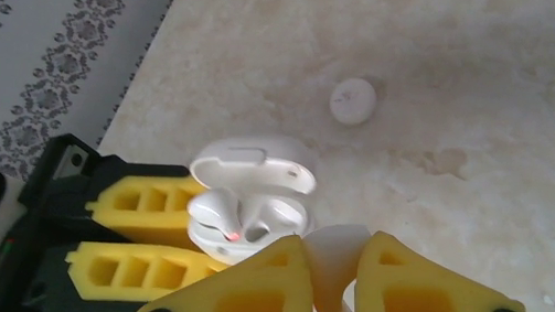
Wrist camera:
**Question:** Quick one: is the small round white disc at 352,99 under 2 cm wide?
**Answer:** nope

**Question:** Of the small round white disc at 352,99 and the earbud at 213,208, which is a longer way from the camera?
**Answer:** the small round white disc

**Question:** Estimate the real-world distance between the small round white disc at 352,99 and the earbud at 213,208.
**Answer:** about 12.0 in

